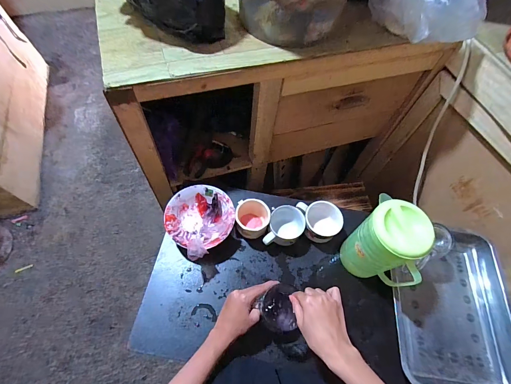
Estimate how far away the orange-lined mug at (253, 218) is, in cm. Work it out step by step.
Edge pixels: (252, 198), (252, 239)
True size ≈ 9.6 cm
Apparent size = 239 - 198 = 41 px
Focal length ≈ 270 px
Depth = focal length · true size / apparent size = 270 · 9.6 / 41 = 63.2 cm
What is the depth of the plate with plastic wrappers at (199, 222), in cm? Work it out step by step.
Edge pixels: (172, 240), (226, 193)
True size ≈ 16.4 cm
Apparent size = √((226 - 172)² + (240 - 193)²) = 72 px
Depth = focal length · true size / apparent size = 270 · 16.4 / 72 = 61.5 cm
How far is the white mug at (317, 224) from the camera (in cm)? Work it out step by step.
Edge pixels: (296, 205), (343, 226)
True size ≈ 12.3 cm
Apparent size = √((343 - 296)² + (226 - 205)²) = 51 px
Depth = focal length · true size / apparent size = 270 · 12.3 / 51 = 65.1 cm
